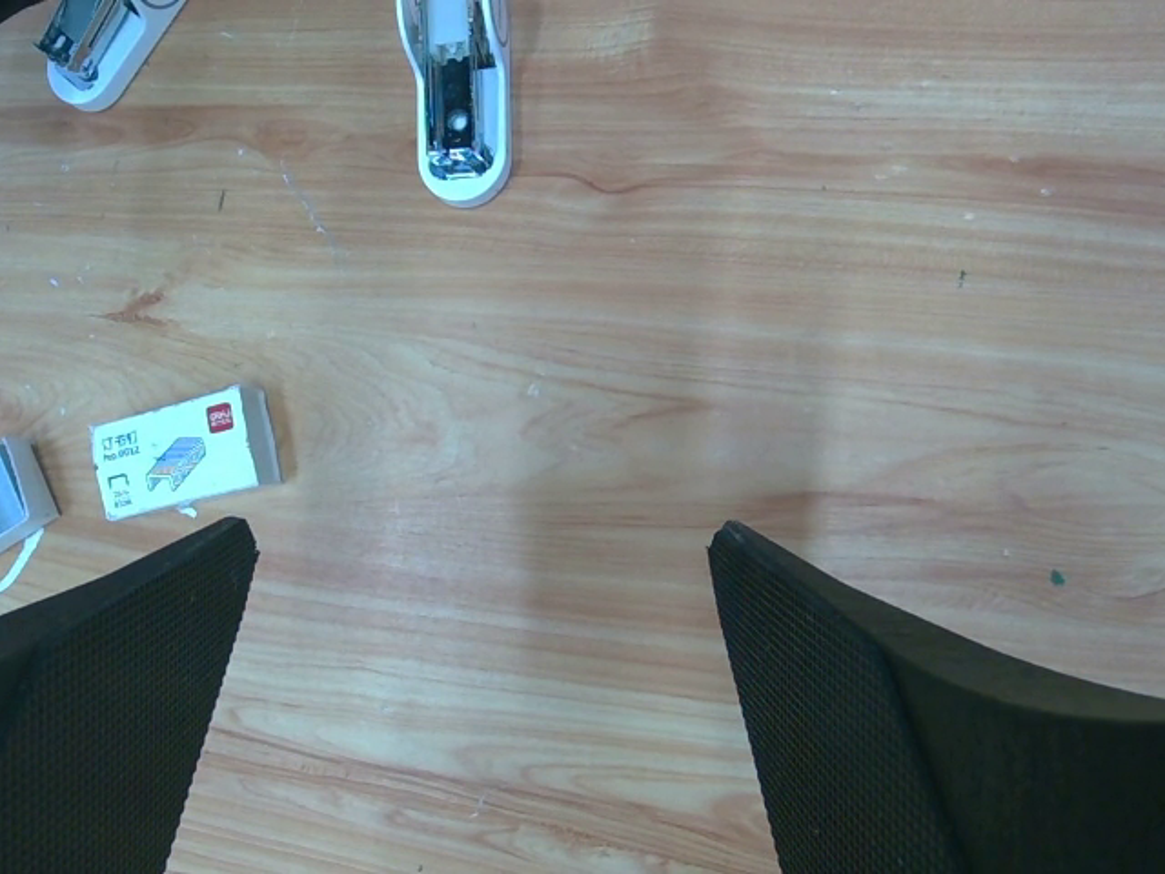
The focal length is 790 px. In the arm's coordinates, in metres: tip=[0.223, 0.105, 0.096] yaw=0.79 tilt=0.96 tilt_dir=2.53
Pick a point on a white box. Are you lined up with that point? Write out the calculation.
White box: pixel (181, 454)
Spot straight below the gripper: (557, 518)
Gap right in the image ≈ -0.114 m
Gap up in the image ≈ 0.018 m
Image right, in the arm's axes = (cos(yaw), sin(yaw)) = (cos(0.79), sin(0.79)) = (0.704, 0.710)
Image up, in the arm's axes = (-sin(yaw), cos(yaw)) = (-0.710, 0.704)
Move = gap right × image right + gap up × image up = -0.114 × (0.704, 0.710) + 0.018 × (-0.710, 0.704) = (-0.093, -0.068) m
New position = tip + move = (0.223, 0.105) + (-0.093, -0.068) = (0.130, 0.037) m
Length of the move = √((-0.093)² + (-0.068)²) = 0.115 m
Lined up (within 0.02 m)? 0.115 ≥ 0.02, so no
